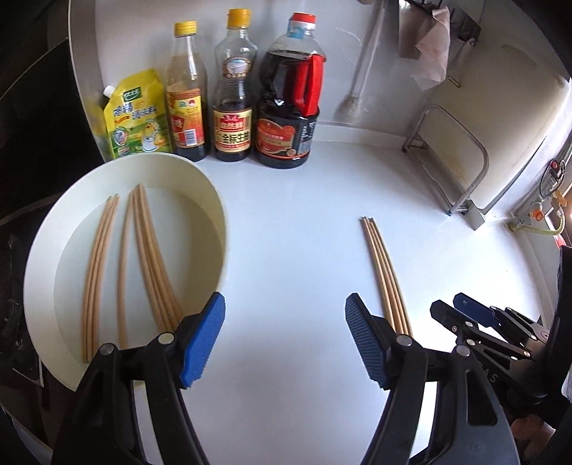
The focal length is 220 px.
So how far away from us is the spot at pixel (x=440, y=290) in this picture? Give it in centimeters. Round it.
The spot at pixel (x=440, y=290) sits about 28 cm away.
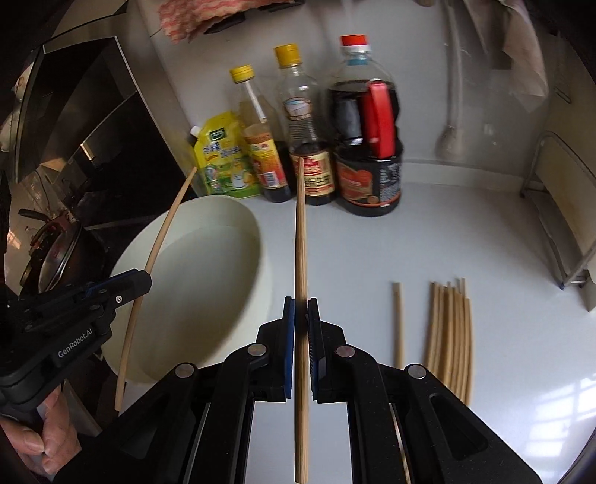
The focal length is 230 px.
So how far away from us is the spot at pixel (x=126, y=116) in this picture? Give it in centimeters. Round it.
The spot at pixel (x=126, y=116) sits about 27 cm away.
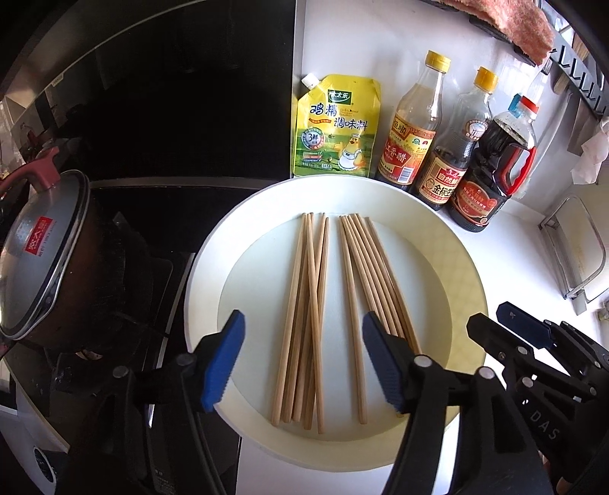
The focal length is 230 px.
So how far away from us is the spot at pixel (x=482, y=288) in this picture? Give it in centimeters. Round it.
The spot at pixel (x=482, y=288) sits about 19 cm away.
